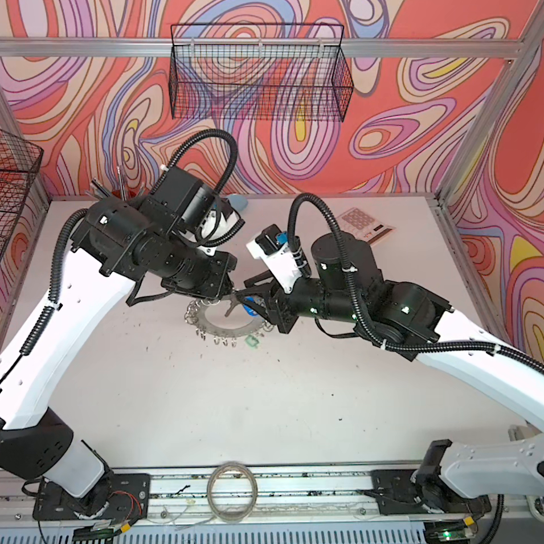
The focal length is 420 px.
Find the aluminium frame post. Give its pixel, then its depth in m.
(12, 127), 1.058 m
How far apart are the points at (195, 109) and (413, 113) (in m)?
0.57
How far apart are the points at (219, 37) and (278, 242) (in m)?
0.59
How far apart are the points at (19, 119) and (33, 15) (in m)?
0.28
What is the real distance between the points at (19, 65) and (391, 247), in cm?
102.3
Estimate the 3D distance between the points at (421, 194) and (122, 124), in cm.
91.4
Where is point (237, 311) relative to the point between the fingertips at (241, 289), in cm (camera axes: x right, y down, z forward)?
-0.7, 3.6, 0.4
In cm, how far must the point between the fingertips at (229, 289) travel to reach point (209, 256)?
10.2
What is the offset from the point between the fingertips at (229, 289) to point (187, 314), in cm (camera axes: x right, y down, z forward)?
-7.3, 5.0, 5.4
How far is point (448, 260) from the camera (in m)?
1.11
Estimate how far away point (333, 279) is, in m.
0.52
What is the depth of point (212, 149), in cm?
117.1
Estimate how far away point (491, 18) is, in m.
0.92
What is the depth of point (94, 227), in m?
0.43
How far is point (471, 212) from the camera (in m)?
1.16
